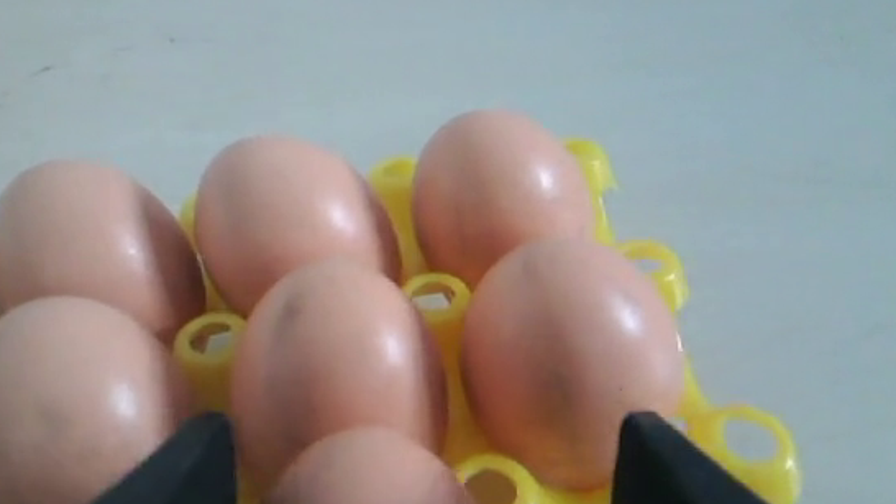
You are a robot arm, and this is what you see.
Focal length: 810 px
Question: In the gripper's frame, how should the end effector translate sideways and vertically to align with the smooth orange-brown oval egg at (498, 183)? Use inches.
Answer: It's 0.6in to the right and 1.0in up.

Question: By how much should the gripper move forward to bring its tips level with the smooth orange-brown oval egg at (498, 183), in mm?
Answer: It's 66mm.

